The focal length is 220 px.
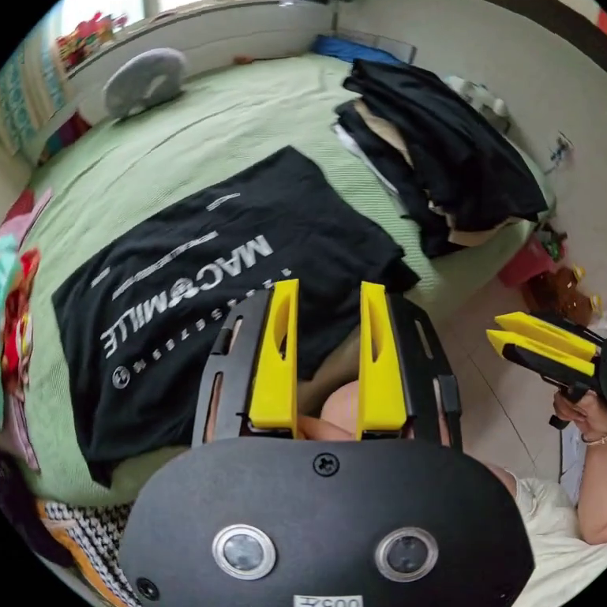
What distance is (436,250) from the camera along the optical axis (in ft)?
0.953

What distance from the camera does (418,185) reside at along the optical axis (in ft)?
0.953

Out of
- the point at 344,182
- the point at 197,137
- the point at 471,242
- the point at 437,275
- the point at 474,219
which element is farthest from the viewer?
the point at 197,137

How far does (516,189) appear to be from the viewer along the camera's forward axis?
0.183 meters

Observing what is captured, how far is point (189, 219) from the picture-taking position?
1.119 feet

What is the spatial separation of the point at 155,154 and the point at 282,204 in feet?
1.453

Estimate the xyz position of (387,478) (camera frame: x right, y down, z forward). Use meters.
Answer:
(0.019, 0.044, 0.042)

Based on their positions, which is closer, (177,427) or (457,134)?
(457,134)

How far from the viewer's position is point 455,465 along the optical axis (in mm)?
41

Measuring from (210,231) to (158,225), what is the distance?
113 mm

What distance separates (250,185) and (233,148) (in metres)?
0.160

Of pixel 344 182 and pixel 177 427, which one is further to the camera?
pixel 344 182

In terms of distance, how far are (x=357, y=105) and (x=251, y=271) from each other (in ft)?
1.260

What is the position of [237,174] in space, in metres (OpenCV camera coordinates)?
(-0.133, -0.246, 0.376)

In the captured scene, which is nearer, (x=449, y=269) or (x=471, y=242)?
(x=471, y=242)

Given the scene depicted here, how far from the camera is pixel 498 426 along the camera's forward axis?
0.626 metres

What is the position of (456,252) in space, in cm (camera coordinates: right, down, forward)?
(26.0, -8.8, 31.4)

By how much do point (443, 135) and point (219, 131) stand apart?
529mm

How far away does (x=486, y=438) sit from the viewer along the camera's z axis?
0.619 meters

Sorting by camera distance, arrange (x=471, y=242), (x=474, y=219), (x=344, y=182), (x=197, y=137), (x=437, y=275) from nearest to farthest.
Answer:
(x=474, y=219)
(x=471, y=242)
(x=437, y=275)
(x=344, y=182)
(x=197, y=137)

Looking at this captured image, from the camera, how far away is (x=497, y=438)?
2.007ft

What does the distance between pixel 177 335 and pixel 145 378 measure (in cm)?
8.2

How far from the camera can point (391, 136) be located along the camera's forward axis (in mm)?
280
